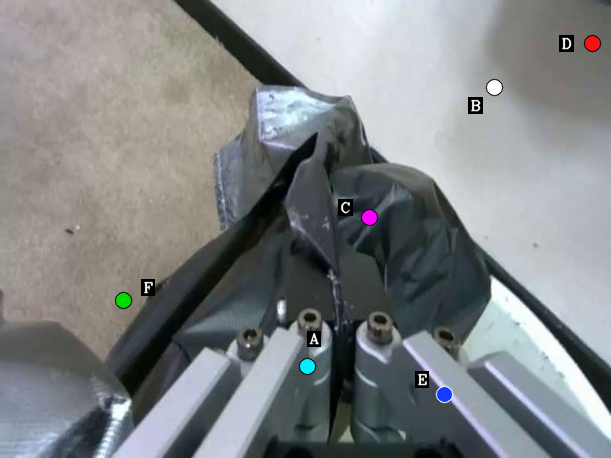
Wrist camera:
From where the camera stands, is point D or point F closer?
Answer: Looking at point D and point F, what sits nearer the lens is point D.
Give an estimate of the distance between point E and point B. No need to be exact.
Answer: From point E to point B it is 424 millimeters.
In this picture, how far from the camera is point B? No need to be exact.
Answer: Point B is at a depth of 396 millimeters.
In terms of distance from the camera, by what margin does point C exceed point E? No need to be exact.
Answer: Along the optical axis, point C is offset behind point E by 85 millimeters.
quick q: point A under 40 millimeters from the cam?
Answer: no
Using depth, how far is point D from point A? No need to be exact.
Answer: Straight-line distance, point D to point A: 419 millimeters.
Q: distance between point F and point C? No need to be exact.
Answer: The actual distance between point F and point C is close to 396 millimeters.
